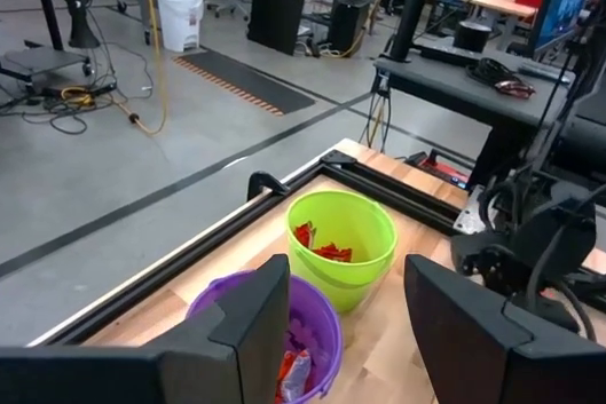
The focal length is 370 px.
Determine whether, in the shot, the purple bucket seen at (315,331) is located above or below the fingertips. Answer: below
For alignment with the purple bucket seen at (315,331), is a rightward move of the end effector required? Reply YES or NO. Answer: NO
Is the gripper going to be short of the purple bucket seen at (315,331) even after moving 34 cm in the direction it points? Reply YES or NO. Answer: NO
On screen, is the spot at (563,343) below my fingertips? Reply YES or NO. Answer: YES
